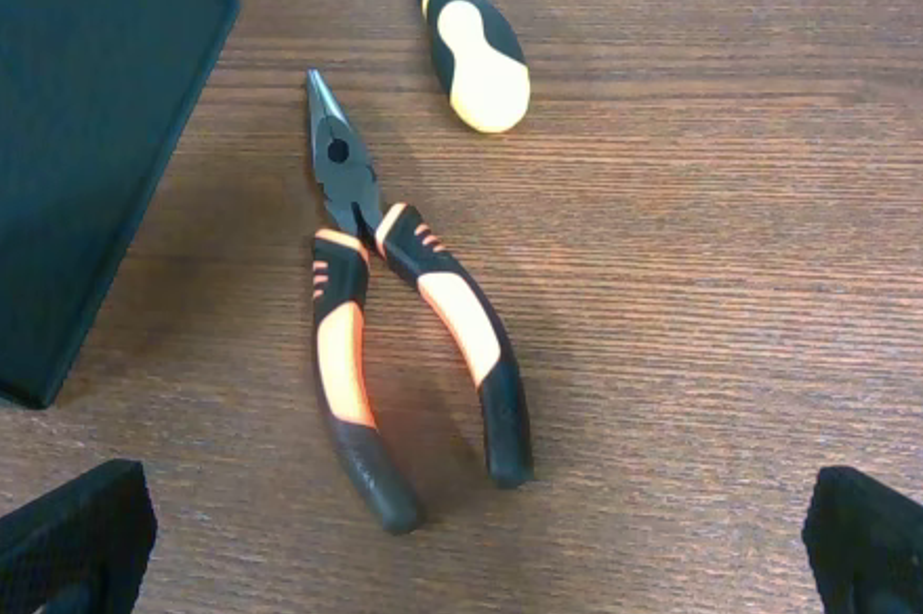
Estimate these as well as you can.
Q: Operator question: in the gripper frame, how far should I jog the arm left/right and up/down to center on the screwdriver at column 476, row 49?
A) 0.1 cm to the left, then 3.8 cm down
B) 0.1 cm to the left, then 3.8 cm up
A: B
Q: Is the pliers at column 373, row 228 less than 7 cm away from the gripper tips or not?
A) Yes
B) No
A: B
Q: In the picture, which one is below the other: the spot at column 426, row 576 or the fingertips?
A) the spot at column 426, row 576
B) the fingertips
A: A
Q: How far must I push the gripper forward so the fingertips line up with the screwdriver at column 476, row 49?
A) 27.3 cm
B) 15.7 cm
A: B
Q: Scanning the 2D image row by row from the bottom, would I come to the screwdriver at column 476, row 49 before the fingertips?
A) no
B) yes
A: A
